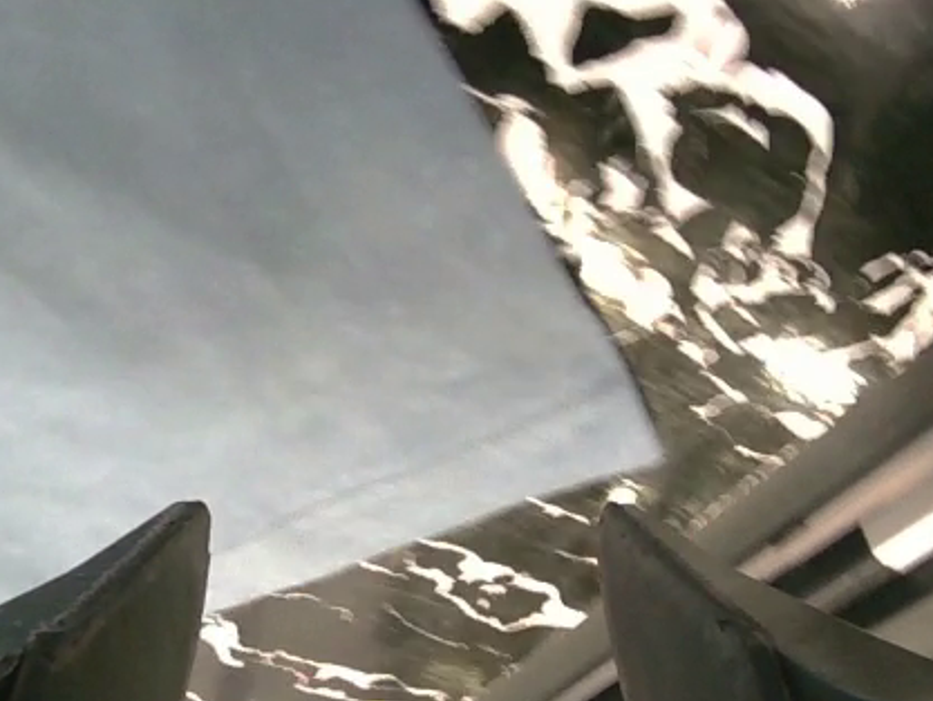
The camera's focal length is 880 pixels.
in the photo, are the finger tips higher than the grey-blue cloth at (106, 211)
Nope

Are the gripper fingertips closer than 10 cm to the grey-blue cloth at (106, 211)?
Yep

